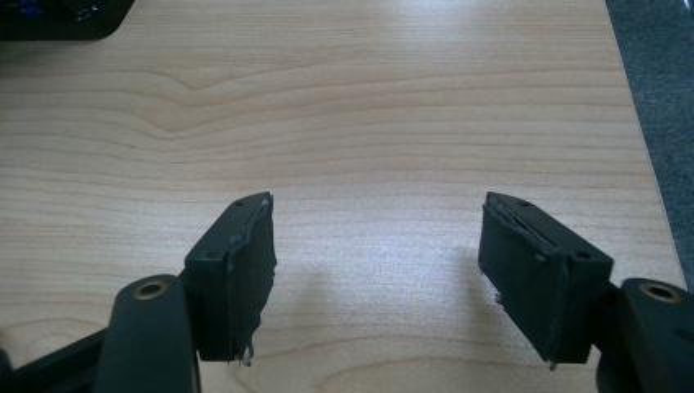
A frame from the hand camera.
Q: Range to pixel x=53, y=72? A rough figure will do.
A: 19 cm.
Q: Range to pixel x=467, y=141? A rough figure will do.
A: 14 cm.
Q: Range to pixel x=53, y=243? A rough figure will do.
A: 15 cm.
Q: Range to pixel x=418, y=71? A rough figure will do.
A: 16 cm.
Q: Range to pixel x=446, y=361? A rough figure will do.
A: 11 cm.
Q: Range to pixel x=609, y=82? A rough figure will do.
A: 15 cm.
